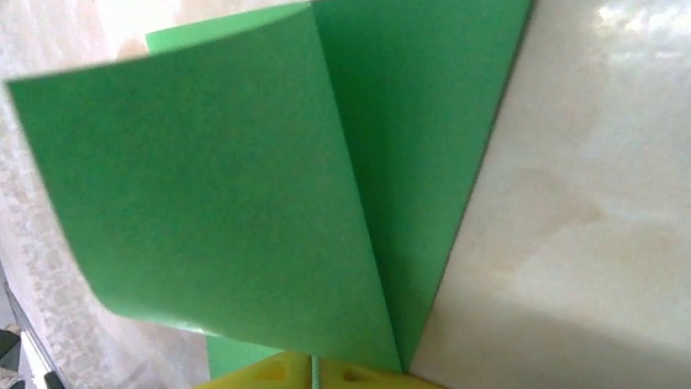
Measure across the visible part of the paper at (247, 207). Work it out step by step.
Actual size ~ 5.3 cm
Edge pixels: (89, 281), (503, 88)
Size in pixels = sqrt((503 - 89)**2 + (281 - 88)**2) = 457 px
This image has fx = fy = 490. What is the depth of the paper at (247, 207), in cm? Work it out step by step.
Depth = focal length * actual size / size in pixels = 490 * 5.3 / 457 = 5.7 cm
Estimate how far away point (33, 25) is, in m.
0.185
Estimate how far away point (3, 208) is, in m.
0.418
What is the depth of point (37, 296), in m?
0.421
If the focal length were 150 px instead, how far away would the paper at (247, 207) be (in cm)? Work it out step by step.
Depth = focal length * actual size / size in pixels = 150 * 5.3 / 457 = 1.7 cm
